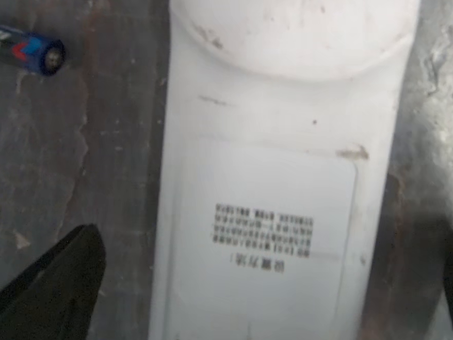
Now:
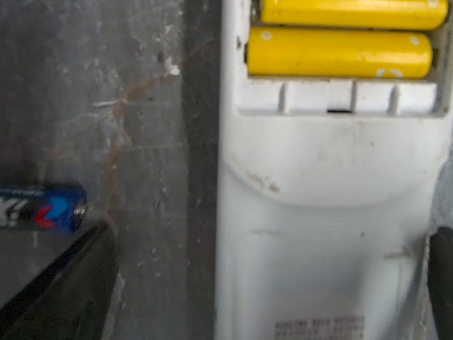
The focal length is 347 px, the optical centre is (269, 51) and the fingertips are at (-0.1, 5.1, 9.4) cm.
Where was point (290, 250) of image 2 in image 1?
[236, 124]
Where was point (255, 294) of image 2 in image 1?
[197, 167]
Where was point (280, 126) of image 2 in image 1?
out of view
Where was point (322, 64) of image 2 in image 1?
out of view
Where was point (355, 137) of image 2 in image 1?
out of view
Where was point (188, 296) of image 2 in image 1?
[143, 180]
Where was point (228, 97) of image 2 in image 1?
out of view
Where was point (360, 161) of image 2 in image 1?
[309, 28]
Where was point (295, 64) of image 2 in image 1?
out of view
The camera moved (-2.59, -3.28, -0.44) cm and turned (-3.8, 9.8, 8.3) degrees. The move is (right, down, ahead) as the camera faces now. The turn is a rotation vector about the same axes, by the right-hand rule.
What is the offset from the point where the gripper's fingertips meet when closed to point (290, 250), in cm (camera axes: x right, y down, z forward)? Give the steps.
Match in image 1: (236, 124)
Lens distortion: small
Without the rotation = (236, 124) rotated by (3.8, -9.8, -8.3) degrees = (185, 110)
Parallax in y = 110 − 250 = -140 px
Pixels from centre = 110 − 51 = 59 px
Depth = (focal length × move down − pixels from centre × move ahead) ÷ parallax = (347 × (-3.28) − 59 × (-0.44)) ÷ (-140) = (-1138.16 − (-25.96)) ÷ (-140) = -1112.2 ÷ (-140) = 7.9 cm
Right of the camera ≈ 0.5 cm
Down from the camera ≈ 4.2 cm
From the fingertips = (right, down, depth) − fingertips = (0.5, 4.2, 7.9) − (-0.1, 5.1, 9.4) = (0.6, -0.9, -1.5) cm
If I closed now, would that point be between the fingertips? maybe
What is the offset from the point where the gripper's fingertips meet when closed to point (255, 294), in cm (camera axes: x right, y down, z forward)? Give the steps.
Match in image 1: (197, 167)
Lens distortion: small
Without the rotation = (197, 167) rotated by (3.8, -9.8, -8.3) degrees = (151, 160)
Parallax in y = 160 − 294 = -134 px
Pixels from centre = 160 − 51 = 109 px
Depth = (focal length × move down − pixels from centre × move ahead) ÷ parallax = (347 × (-3.28) − 109 × (-0.44)) ÷ (-134) = (-1138.16 − (-47.96)) ÷ (-134) = -1090.2 ÷ (-134) = 8.1 cm
Right of the camera ≈ -0.3 cm
Down from the camera ≈ 5.3 cm
From the fingertips = (right, down, depth) − fingertips = (-0.3, 5.3, 8.1) − (-0.1, 5.1, 9.4) = (-0.2, 0.2, -1.3) cm
If I closed now, would that point be between the fingertips? yes
